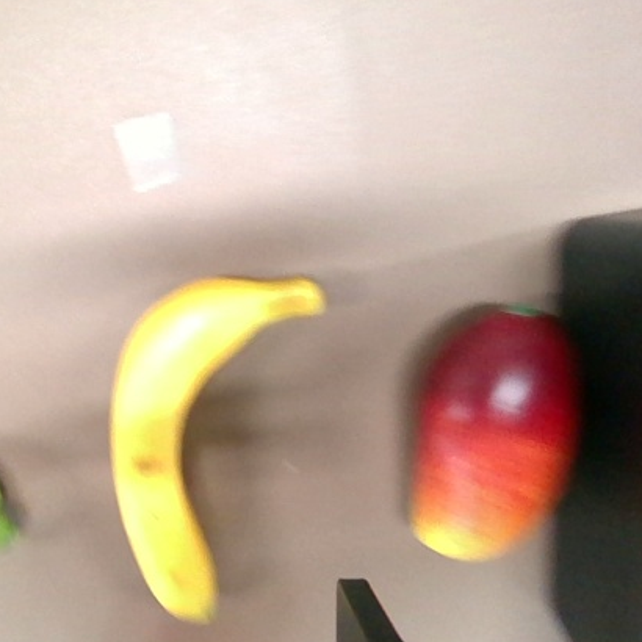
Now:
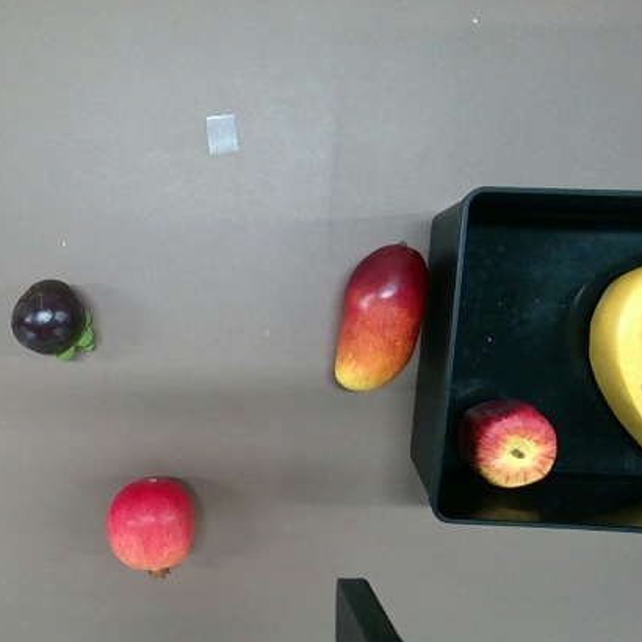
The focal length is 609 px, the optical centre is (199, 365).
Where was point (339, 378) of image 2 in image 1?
[425, 538]
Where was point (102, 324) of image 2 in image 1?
[24, 492]
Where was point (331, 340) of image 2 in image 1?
[398, 465]
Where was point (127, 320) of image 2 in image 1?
[61, 479]
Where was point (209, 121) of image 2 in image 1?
[120, 131]
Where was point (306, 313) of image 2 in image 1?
[350, 426]
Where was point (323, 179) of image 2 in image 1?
[346, 198]
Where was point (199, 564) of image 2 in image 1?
out of view
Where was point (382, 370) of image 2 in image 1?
[505, 531]
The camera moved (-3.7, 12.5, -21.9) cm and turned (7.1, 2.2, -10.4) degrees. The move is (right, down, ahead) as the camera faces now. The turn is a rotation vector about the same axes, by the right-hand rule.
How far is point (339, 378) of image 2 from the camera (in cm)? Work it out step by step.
Same point in image 1: (425, 538)
Lens distortion: small
With the camera's turn undone = (425, 538) rotated by (-7.1, -2.2, 10.4) degrees = (366, 658)
Disparity in y = 658 - 378 = 280 px
Pixels from centre = 658 - 365 = 293 px
Depth = (focal length * move down - pixels from centre * move ahead) / disparity = (609 * 12.5 - 293 * (-21.9)) / 280 = (7612.5 - (-6416.7)) / 280 = 14029.2 / 280 = 50.1 cm
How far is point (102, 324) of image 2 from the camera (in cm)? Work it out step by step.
Same point in image 1: (24, 492)
Lens distortion: small
With the camera's turn undone = (24, 492) rotated by (-7.1, -2.2, 10.4) degrees = (-36, 537)
Disparity in y = 537 - 324 = 213 px
Pixels from centre = 537 - 365 = 172 px
Depth = (focal length * move down - pixels from centre * move ahead) / disparity = (609 * 12.5 - 172 * (-21.9)) / 213 = (7612.5 - (-3766.8)) / 213 = 11379.3 / 213 = 53.4 cm
